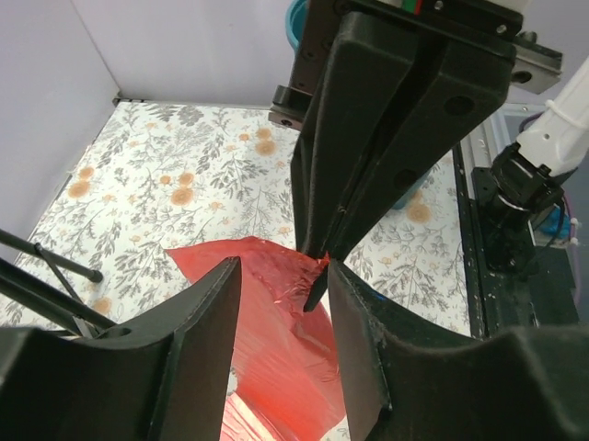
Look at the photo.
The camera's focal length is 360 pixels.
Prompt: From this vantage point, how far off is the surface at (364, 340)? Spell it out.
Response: three inches

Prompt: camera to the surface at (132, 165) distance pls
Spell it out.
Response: twenty-seven inches

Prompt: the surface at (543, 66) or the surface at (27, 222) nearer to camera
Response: the surface at (543, 66)

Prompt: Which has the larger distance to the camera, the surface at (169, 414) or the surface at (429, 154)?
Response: the surface at (429, 154)

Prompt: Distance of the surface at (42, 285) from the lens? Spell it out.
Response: thirteen inches

